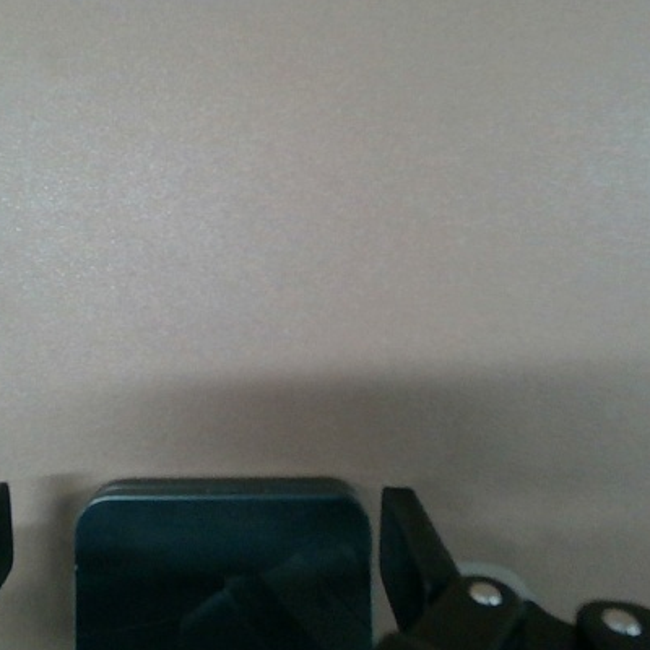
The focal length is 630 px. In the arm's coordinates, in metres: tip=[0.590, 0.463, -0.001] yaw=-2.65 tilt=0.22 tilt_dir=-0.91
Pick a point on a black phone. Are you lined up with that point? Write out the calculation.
Black phone: at (225, 563)
Where the gripper would land: (201, 502)
Error right in the image ≈ 0.007 m
Error up in the image ≈ -0.012 m
Image right, in the arm's axes = (cos(yaw), sin(yaw)) = (cos(-2.65), sin(-2.65)) = (-0.882, -0.472)
Image up, in the arm's axes = (-sin(yaw), cos(yaw)) = (0.472, -0.882)
Move = error right · image right + error up · image up = 0.007 · (-0.882, -0.472) + (-0.012) · (0.472, -0.882) = (-0.012, 0.007) m
Goal = tip + move = (0.590, 0.463) + (-0.012, 0.007) = (0.578, 0.470) m
Distance to move = √((-0.012)² + 0.007²) = 0.014 m
Lined up (within 0.02 m)? 0.014 < 0.02, so yes
